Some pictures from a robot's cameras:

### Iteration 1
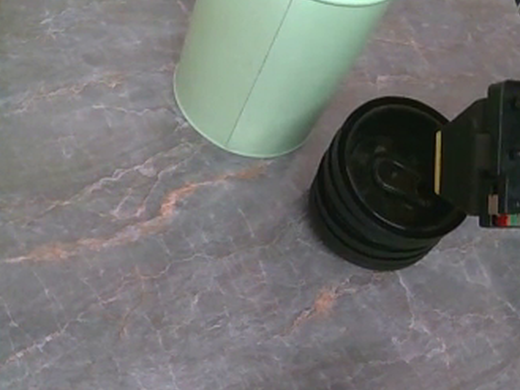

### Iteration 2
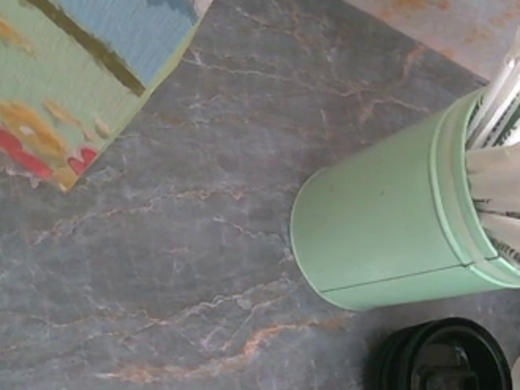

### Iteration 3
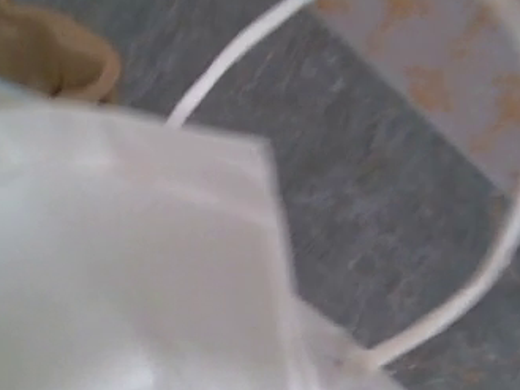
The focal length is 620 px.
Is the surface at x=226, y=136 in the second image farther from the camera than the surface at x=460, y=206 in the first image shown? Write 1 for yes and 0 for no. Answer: 1
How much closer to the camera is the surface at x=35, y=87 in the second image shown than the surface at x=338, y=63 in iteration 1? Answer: 0.091 m
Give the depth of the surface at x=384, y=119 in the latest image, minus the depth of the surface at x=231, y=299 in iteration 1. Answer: 0.179 m
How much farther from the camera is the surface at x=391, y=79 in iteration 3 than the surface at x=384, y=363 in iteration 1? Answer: 0.266 m
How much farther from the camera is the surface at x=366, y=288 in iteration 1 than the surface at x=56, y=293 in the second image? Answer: 0.057 m
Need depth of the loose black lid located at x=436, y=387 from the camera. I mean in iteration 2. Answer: 0.393 m
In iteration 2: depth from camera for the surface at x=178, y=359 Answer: 0.363 m
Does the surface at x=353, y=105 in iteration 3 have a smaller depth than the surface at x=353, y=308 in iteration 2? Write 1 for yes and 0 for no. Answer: 0
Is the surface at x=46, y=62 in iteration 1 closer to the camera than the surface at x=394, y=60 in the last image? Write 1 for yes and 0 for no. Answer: 1
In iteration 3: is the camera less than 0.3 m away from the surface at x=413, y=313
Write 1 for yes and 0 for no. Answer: 0
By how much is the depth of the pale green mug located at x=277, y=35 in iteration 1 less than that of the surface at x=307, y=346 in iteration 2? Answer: 0.067 m
